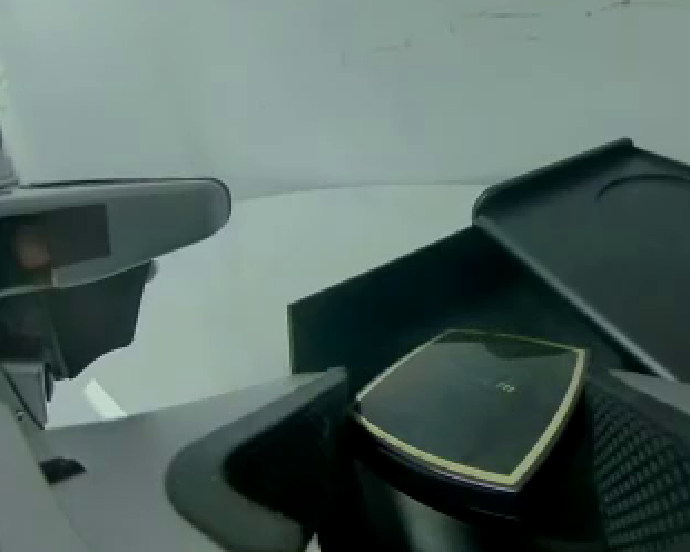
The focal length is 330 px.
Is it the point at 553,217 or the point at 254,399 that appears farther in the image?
the point at 553,217

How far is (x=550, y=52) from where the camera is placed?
0.717ft

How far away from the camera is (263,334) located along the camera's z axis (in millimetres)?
285

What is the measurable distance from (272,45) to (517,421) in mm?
470

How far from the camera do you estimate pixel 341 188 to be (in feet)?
1.51

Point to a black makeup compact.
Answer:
(472, 415)

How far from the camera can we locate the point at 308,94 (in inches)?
15.82

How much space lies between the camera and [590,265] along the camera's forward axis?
0.13 metres

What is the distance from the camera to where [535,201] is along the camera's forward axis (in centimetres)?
17.1

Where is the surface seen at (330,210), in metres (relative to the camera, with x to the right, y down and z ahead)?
(-0.019, -0.079, 0.418)

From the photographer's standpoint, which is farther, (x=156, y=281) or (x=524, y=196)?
(x=156, y=281)

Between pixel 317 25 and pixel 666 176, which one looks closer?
pixel 666 176

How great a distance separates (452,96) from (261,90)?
27.6 centimetres

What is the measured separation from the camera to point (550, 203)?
16.7cm

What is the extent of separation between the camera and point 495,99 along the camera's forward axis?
27.8 cm

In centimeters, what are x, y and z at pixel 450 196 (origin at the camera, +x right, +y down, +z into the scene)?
(11.4, -8.6, 35.1)

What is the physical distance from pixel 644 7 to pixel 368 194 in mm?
360

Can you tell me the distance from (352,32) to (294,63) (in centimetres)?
9.6
